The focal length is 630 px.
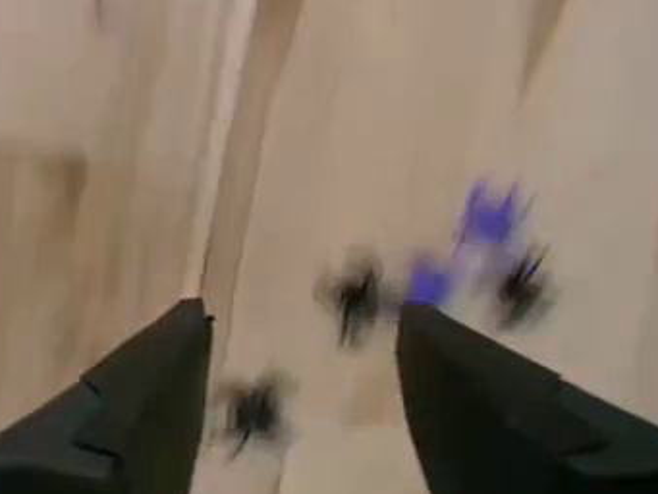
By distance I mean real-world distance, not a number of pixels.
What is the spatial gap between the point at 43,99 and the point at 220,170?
62mm

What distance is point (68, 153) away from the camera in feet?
0.639

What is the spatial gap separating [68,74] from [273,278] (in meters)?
0.097

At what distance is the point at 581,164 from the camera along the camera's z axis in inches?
9.89

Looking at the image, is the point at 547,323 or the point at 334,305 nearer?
the point at 334,305

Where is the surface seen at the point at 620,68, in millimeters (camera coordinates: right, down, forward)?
(111, -69, 253)

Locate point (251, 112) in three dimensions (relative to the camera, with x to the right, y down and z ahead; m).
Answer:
(-0.027, -0.046, 0.212)

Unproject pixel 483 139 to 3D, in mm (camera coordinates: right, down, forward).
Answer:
(56, -40, 238)

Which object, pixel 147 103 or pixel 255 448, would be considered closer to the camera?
pixel 147 103

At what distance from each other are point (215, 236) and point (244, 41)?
0.067 meters

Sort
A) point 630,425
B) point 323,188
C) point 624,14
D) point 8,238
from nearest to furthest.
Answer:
point 630,425 < point 8,238 < point 323,188 < point 624,14

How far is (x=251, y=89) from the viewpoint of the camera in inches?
8.31

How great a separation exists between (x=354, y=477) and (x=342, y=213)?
0.097 meters

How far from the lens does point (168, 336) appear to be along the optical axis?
85 mm

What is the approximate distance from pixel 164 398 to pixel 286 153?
15.5 centimetres

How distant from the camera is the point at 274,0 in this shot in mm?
211

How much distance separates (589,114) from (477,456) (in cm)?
20.5

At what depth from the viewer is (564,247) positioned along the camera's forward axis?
252 millimetres

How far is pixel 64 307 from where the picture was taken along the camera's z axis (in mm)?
198

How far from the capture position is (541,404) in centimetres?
7.1

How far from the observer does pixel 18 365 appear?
196 millimetres

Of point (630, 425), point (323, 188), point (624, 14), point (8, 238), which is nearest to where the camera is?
point (630, 425)

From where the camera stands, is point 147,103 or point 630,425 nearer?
point 630,425
